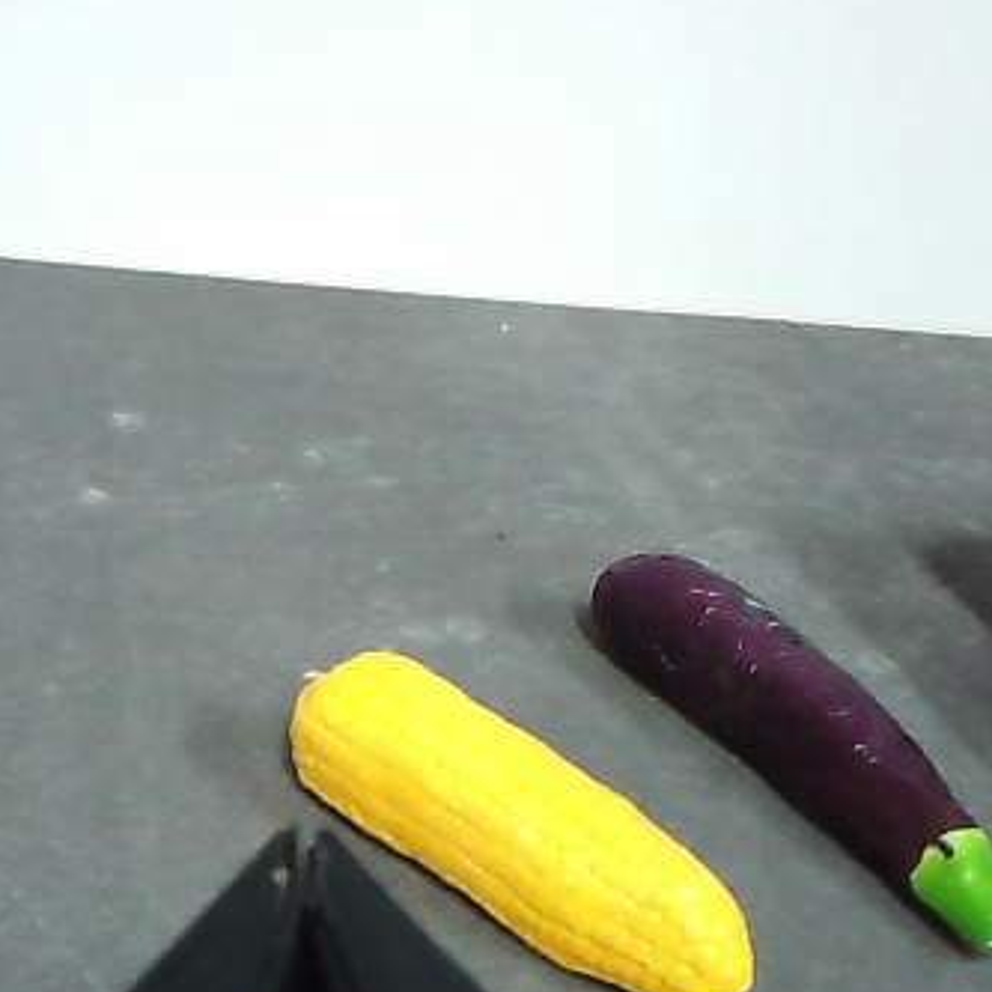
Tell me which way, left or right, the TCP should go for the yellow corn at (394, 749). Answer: Right, judging by the image.
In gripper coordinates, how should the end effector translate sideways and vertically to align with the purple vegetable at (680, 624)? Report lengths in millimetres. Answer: The in-plane displacement from the gripper axis to the purple vegetable at (680, 624) amounts to 121 millimetres right and 86 millimetres down.
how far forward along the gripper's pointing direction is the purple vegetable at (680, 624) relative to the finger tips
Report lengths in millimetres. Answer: 289 millimetres or so.
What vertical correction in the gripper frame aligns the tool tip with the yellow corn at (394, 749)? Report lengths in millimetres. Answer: The up/down offset of the yellow corn at (394, 749) from the tool axis, in the gripper frame, is 86 millimetres down.
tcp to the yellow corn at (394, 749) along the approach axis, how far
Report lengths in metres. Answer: Roughly 0.200 metres ahead of the tips.
